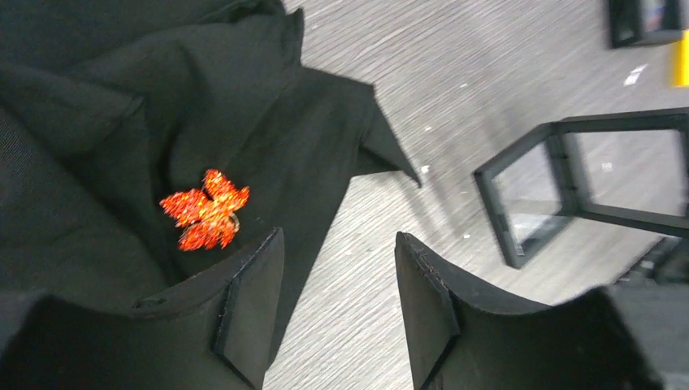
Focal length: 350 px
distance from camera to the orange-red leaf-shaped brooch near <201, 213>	7.5 inches
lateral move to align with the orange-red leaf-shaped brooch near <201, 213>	left: 2.9 inches
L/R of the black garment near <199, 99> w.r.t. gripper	left
